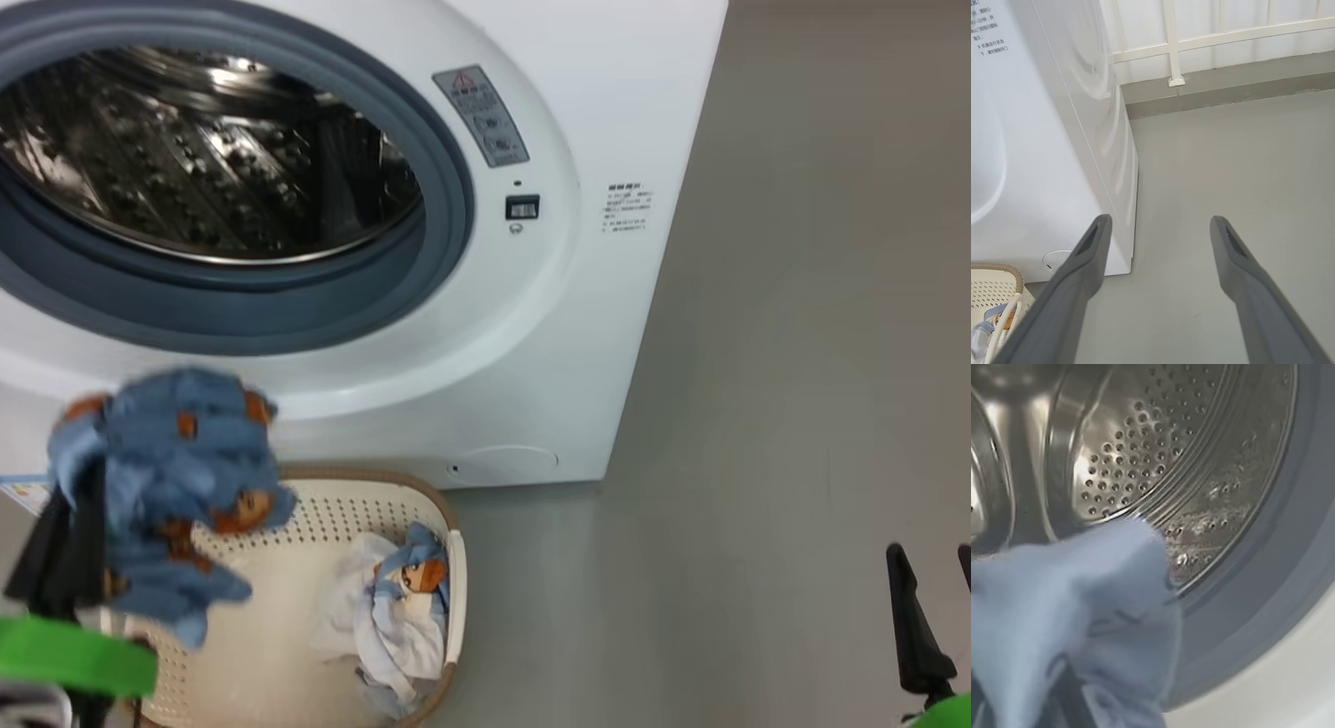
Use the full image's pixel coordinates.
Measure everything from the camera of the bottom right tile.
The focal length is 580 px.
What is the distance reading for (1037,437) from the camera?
56.9 centimetres

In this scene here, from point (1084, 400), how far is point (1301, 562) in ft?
1.018

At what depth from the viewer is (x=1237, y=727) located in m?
0.393

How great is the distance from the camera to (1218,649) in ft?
1.173

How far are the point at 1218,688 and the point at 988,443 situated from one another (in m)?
0.325

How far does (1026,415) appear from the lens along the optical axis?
21.87 inches

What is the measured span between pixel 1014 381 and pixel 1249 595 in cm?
31.3

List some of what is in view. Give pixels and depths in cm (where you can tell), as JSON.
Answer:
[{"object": "drum", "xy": [1021, 383], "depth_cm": 54.1}, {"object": "blue garment", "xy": [1046, 605]}]

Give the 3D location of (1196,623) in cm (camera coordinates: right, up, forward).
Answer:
(2.5, -4.7, 37.5)

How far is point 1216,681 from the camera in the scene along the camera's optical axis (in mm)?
372

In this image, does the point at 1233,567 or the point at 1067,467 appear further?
the point at 1067,467

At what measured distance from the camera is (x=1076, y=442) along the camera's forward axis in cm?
58.5

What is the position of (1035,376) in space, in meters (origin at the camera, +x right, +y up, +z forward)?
(-0.109, 0.159, 0.543)

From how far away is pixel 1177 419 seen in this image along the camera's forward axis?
607 millimetres

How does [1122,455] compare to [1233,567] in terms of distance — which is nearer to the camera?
[1233,567]

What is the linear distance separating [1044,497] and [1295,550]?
0.323m

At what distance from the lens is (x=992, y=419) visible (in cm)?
54.7
